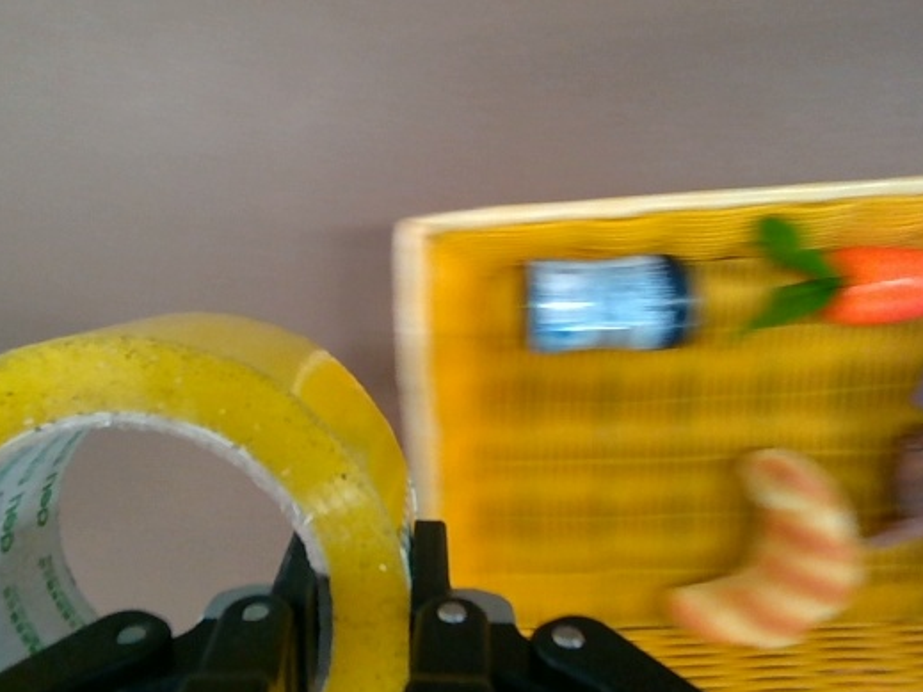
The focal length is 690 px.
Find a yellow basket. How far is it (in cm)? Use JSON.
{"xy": [577, 470], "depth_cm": 39.1}
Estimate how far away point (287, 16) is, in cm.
36.3
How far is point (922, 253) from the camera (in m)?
0.340
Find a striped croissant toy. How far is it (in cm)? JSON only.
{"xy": [797, 577], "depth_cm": 36.1}
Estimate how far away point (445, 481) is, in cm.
34.7
